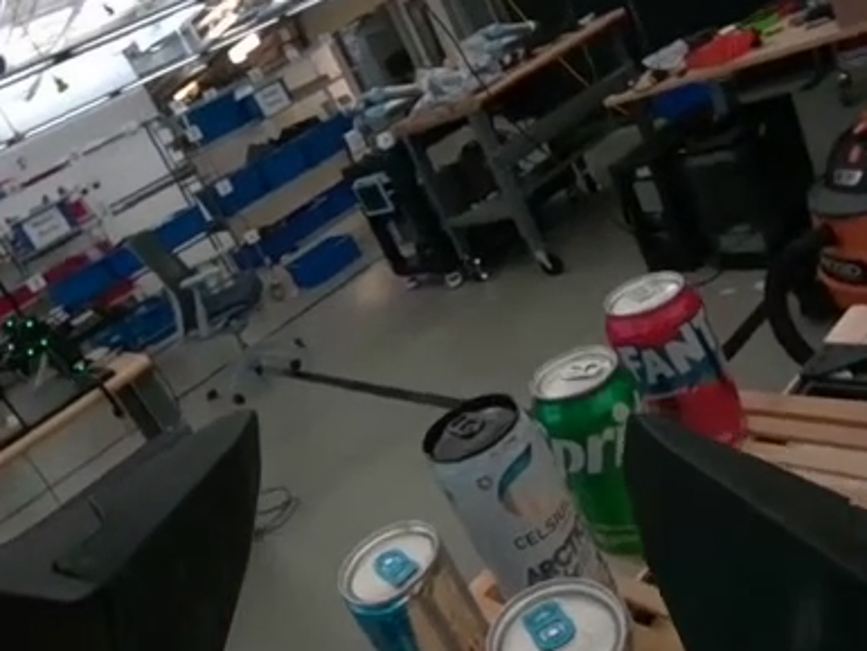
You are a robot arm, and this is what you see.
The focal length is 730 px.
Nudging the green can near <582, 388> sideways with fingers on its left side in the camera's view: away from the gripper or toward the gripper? Away from the gripper
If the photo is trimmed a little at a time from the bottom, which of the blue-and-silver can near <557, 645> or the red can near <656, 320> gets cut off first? The blue-and-silver can
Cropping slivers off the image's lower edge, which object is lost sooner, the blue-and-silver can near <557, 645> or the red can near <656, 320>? The blue-and-silver can
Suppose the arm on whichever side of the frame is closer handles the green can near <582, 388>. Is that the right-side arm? Yes
